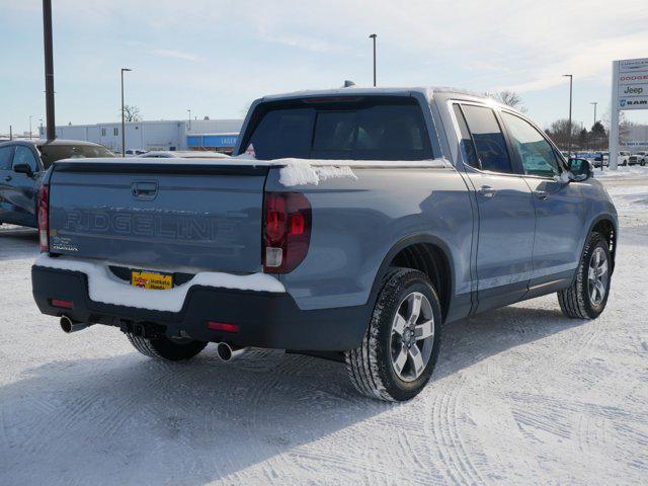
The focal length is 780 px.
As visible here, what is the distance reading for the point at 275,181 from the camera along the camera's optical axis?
367 centimetres

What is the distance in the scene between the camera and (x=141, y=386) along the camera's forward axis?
15.8 feet

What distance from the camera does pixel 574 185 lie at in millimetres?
6414

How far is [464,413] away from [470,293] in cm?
98

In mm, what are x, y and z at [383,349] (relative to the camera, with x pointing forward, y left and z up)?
(4227, -323, -582)

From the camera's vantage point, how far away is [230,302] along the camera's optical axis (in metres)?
3.73

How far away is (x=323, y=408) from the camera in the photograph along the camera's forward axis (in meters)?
4.39

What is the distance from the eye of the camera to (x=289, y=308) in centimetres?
373

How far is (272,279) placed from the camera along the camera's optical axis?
3.70 metres

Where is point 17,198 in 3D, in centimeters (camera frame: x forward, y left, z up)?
(1291, 510, 73)

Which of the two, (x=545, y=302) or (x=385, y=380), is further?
(x=545, y=302)

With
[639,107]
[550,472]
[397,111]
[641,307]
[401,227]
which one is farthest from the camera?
[639,107]

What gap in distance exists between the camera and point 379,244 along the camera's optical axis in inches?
162

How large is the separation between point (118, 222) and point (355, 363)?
150cm

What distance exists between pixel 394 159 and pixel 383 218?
109 centimetres

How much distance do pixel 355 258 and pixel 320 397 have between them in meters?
1.04

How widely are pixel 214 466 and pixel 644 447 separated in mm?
2096

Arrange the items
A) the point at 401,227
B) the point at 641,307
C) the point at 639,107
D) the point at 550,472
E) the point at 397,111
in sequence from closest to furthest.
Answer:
the point at 550,472 → the point at 401,227 → the point at 397,111 → the point at 641,307 → the point at 639,107

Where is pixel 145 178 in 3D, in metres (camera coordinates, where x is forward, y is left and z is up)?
(4.07, 0.94, 0.34)

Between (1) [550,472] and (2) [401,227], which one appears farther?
(2) [401,227]

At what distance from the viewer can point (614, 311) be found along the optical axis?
23.8 ft

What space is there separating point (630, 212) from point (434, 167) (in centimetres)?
1632
